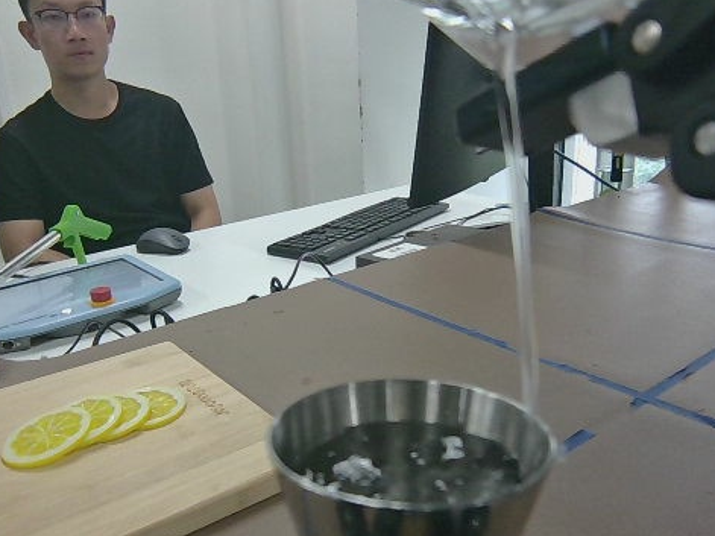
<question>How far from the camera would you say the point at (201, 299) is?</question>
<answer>The distance between the lens and the point at (201, 299) is 42.1 in.</answer>
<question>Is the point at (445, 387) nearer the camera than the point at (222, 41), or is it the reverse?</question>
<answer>Between the point at (445, 387) and the point at (222, 41), the one more in the foreground is the point at (445, 387).</answer>
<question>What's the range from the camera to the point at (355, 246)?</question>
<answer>The z-distance from the camera to the point at (355, 246) is 50.3 in.</answer>
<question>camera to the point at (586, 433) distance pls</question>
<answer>The picture puts the point at (586, 433) at a depth of 19.2 in.</answer>
